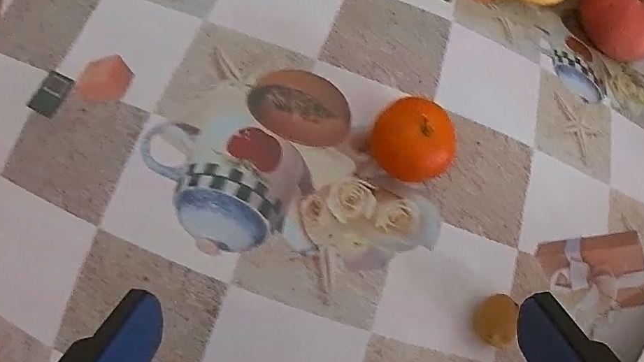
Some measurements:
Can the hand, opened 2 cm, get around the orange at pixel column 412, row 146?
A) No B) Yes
A

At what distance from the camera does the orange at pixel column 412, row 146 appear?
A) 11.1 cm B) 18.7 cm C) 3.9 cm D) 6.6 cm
B

